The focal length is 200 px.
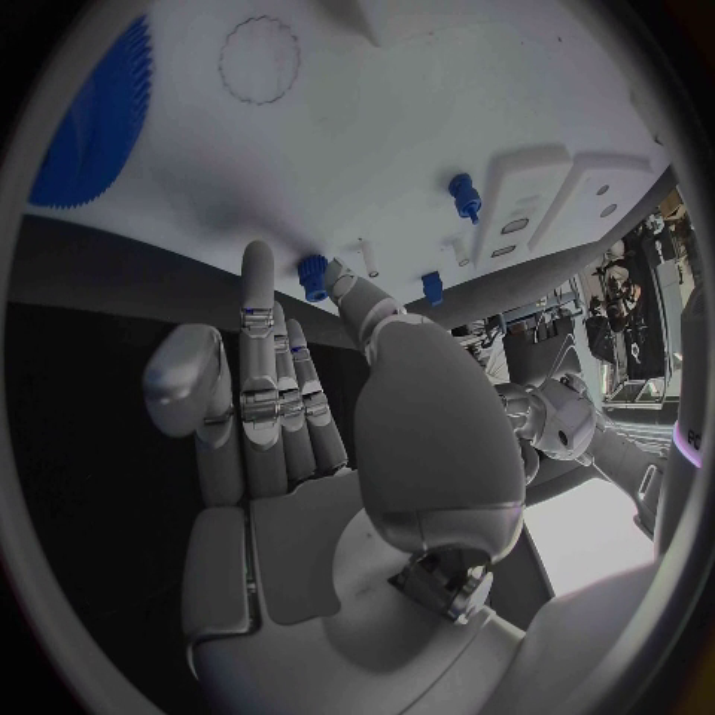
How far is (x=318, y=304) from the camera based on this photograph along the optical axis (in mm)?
200

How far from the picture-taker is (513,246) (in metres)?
0.139

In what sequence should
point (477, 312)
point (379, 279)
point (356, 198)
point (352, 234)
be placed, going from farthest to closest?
point (477, 312), point (379, 279), point (352, 234), point (356, 198)

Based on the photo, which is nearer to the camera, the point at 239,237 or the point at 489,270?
the point at 239,237

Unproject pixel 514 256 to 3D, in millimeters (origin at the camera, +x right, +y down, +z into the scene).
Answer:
(178, -88, 166)

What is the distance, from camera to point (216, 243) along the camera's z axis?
87 mm

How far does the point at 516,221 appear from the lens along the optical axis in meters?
0.106

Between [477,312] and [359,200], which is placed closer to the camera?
[359,200]

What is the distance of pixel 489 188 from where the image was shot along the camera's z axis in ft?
0.279

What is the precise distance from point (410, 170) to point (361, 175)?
2.4 centimetres

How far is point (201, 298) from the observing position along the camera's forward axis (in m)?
0.137

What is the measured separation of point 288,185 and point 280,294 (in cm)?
10.8

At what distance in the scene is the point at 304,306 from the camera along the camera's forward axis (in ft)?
0.682

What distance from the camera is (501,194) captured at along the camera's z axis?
0.273 feet

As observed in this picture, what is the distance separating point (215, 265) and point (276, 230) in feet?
0.149

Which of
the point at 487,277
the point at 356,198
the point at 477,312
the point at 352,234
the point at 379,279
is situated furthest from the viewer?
the point at 477,312

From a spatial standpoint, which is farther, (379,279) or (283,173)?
(379,279)

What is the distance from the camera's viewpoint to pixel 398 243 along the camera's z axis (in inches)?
5.20

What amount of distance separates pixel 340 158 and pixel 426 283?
0.471 feet

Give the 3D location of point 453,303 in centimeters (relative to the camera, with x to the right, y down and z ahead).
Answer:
(17.9, -7.7, 32.3)

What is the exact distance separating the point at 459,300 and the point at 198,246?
0.355 metres

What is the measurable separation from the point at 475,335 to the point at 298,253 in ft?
5.160

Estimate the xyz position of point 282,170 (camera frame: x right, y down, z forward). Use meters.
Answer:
(-0.028, -0.061, 0.065)
